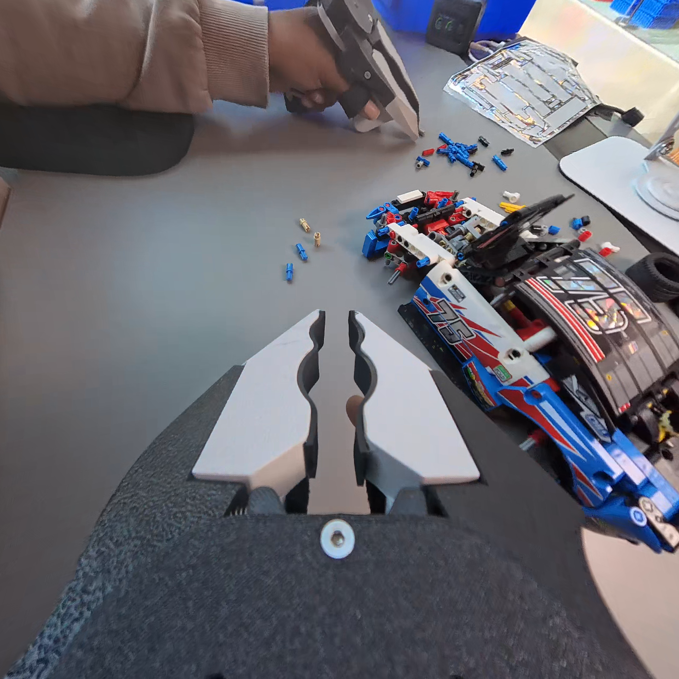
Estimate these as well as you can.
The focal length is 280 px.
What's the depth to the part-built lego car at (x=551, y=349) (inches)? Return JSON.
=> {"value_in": 6.6}
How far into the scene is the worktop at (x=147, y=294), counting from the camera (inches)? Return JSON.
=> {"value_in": 8.4}
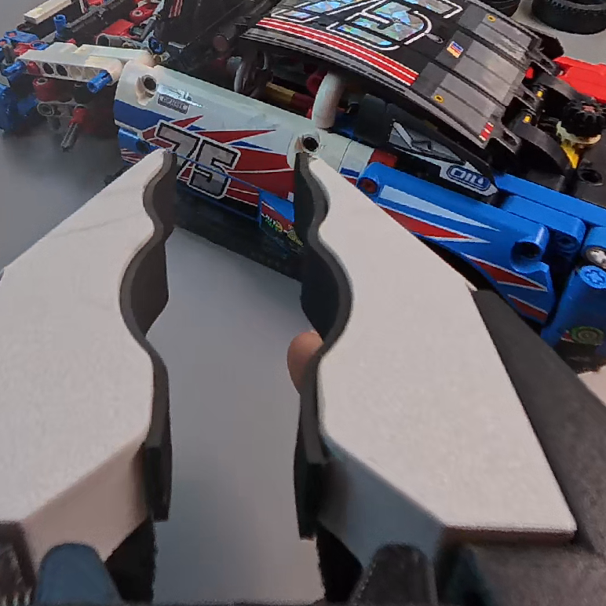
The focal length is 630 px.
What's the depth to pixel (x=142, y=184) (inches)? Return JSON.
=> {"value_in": 4.5}
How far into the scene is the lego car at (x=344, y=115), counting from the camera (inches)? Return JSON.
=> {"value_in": 8.0}
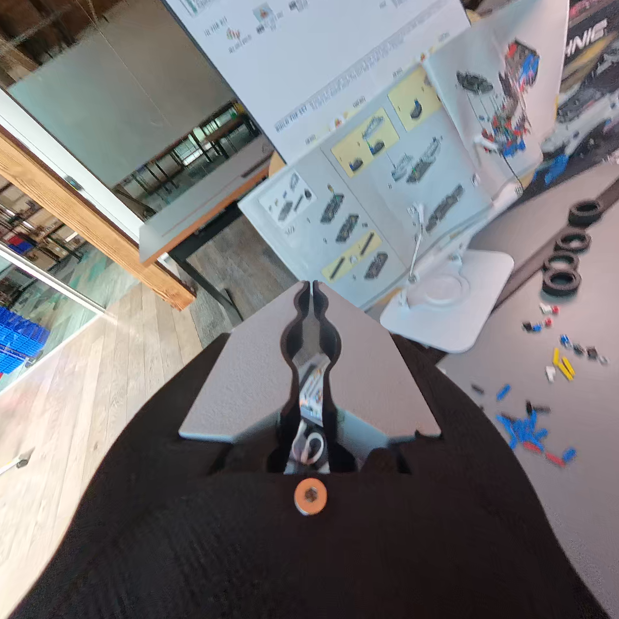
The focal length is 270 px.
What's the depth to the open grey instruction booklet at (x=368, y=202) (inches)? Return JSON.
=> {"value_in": 12.9}
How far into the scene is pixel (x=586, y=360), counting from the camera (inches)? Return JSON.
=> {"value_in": 13.7}
